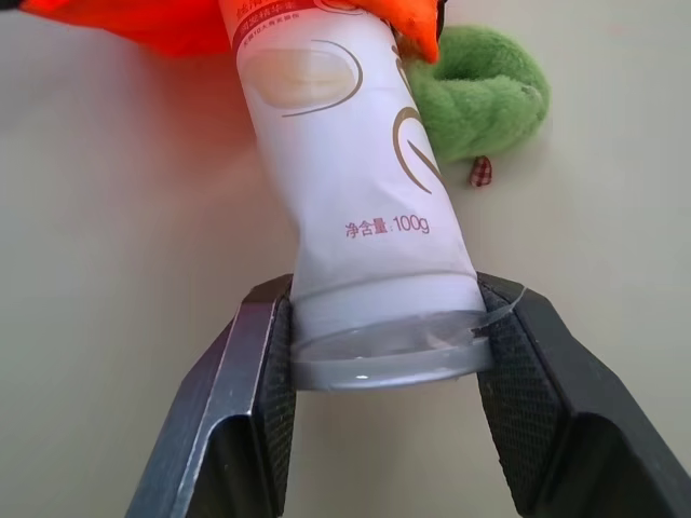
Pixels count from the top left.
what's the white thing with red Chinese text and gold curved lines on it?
It's a squeeze tube, marked as 100g net content.
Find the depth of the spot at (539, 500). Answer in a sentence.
The distance between the lens and the spot at (539, 500) is 0.066 m.
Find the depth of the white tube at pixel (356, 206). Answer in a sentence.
By my estimate, the white tube at pixel (356, 206) is 0.081 m from the camera.
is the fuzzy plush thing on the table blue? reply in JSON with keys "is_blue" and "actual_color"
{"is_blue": false, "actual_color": "green"}
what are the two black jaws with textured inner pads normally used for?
They're gripper fingers, used for grasping and holding objects.
